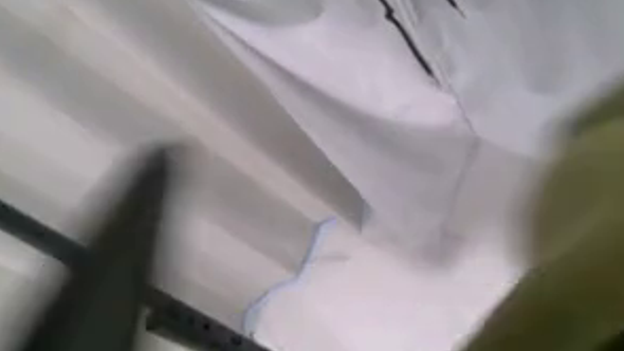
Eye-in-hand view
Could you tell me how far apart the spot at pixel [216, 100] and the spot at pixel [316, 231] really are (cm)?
46
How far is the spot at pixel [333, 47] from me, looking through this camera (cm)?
72
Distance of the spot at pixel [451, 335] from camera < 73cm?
No
